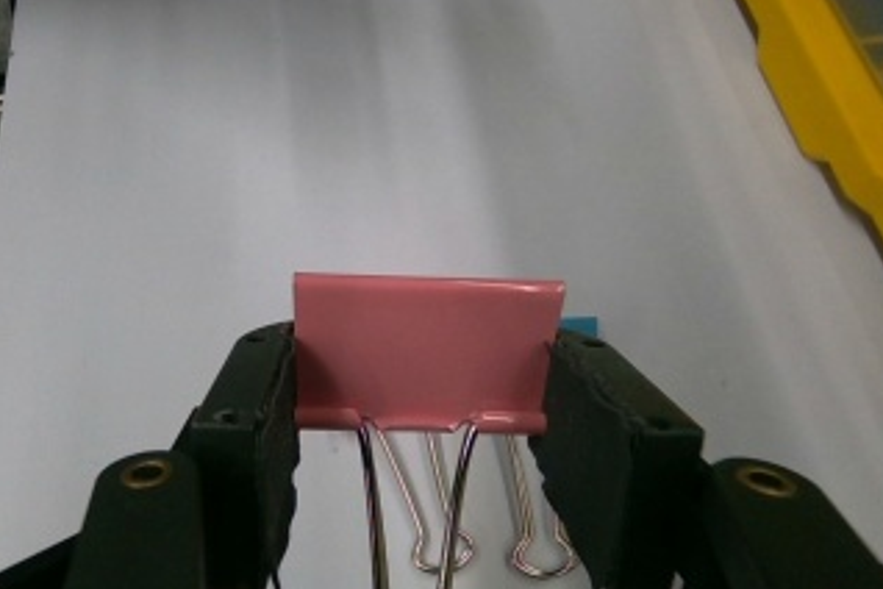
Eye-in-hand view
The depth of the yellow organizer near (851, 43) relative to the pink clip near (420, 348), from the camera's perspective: farther.
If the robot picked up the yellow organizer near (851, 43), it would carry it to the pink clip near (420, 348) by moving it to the left in the frame.
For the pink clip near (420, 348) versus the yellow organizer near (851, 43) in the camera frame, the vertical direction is down.
